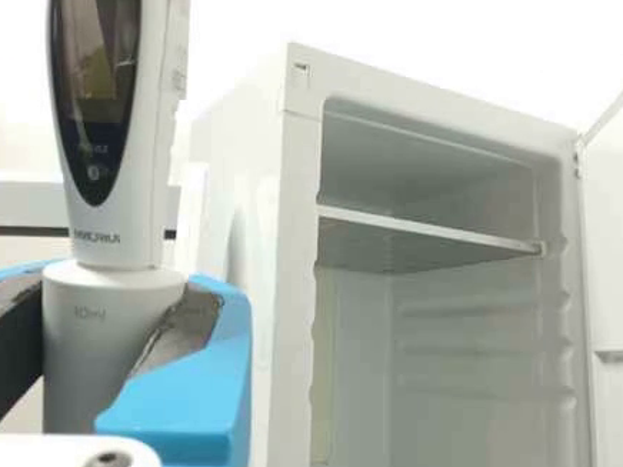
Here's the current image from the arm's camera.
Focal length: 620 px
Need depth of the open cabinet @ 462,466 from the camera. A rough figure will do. 65 cm.
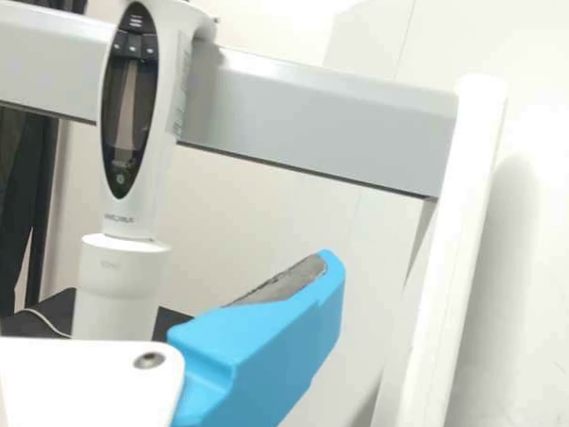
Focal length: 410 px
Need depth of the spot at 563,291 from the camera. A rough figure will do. 19 cm.
